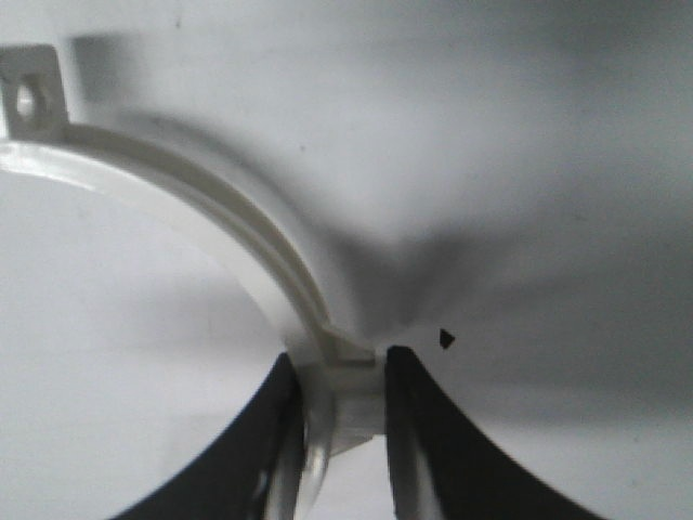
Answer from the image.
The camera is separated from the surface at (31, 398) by 15 centimeters.
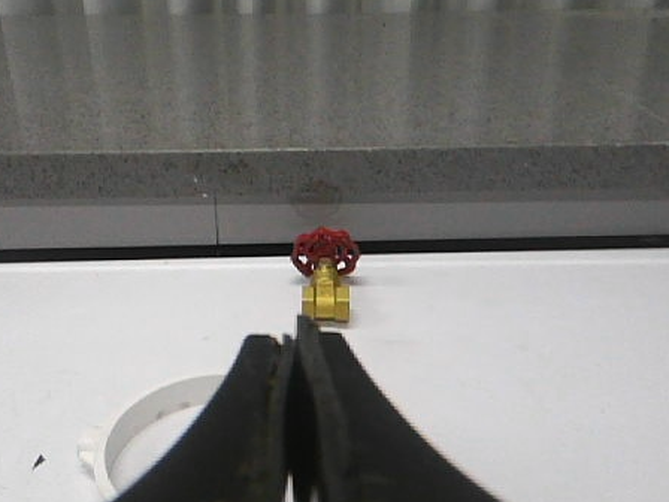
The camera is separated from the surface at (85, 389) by 46 centimeters.
